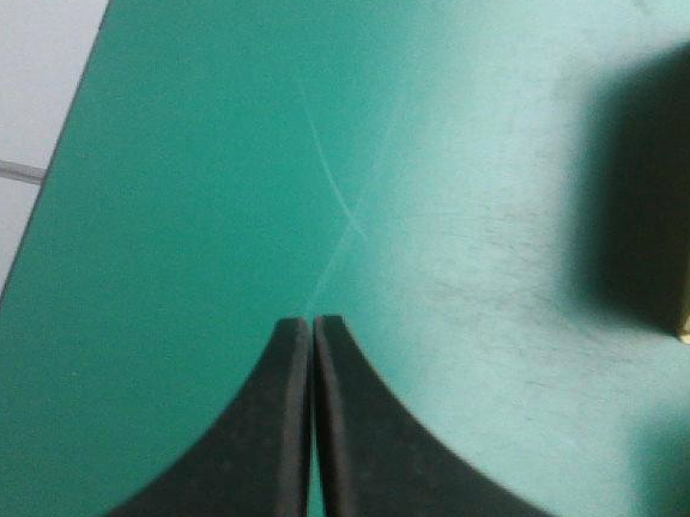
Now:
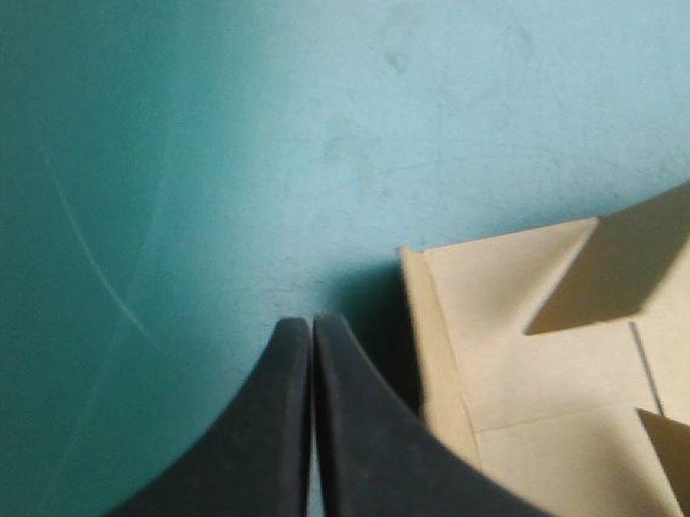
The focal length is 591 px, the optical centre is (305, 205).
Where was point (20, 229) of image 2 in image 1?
[273, 140]
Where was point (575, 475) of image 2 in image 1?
out of view
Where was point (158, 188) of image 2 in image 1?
[388, 115]
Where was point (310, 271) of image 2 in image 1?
[526, 204]
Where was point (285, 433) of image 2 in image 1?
on the gripper
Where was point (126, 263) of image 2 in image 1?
[354, 178]
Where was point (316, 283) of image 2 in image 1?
[531, 216]
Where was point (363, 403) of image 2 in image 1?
on the gripper
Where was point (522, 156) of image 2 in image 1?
out of view
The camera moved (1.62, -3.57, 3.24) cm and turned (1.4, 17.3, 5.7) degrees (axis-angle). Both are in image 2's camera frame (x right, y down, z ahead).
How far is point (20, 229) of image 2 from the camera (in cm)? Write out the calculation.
Same point in image 1: (273, 140)
Lens distortion: small
Without the rotation = (273, 140) rotated by (-1.4, -17.3, -5.7) degrees = (80, 164)
Parallax in y = 164 - 229 = -65 px
Pixels from centre = 164 - 205 = -41 px
Depth = (focal length * move down - pixels from centre * move ahead) / parallax = (591 * (-3.57) - (-41) * 3.24) / (-65) = (-2109.87 - (-132.84)) / (-65) = -1977.03 / (-65) = 30.4 cm
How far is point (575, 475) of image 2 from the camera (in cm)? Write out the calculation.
Same point in image 1: out of view, so can't triangulate
Depth ~ 33.0 cm
